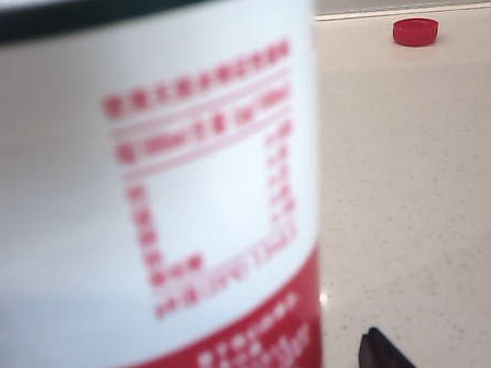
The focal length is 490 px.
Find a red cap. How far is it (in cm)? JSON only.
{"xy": [415, 31], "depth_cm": 38.6}
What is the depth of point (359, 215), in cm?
21.7
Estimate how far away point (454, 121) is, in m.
0.281
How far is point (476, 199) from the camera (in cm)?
21.8
